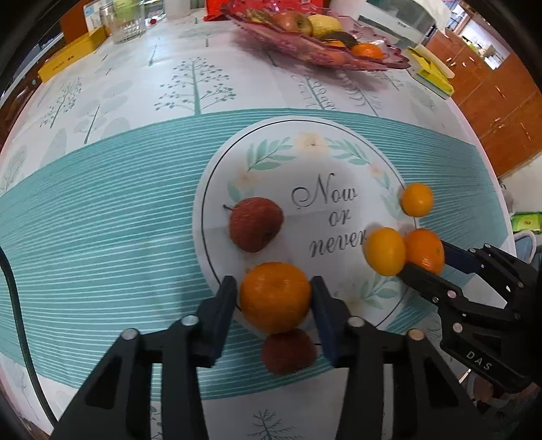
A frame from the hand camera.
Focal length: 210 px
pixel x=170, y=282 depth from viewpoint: 12.4 centimetres
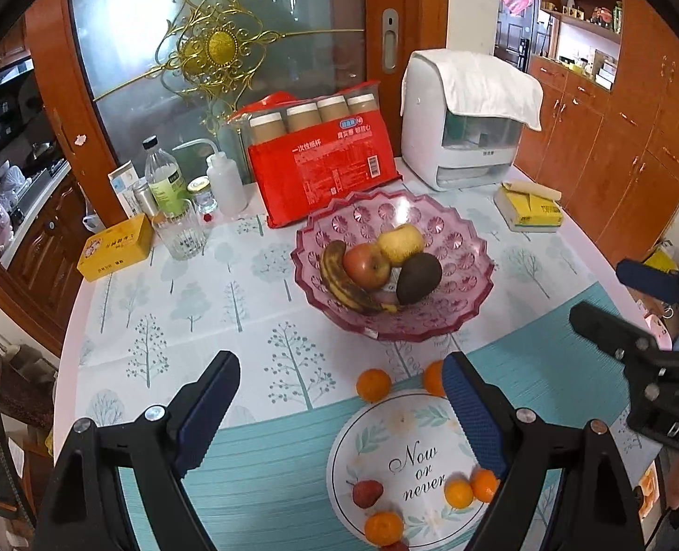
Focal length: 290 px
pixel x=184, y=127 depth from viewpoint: 50.0 centimetres
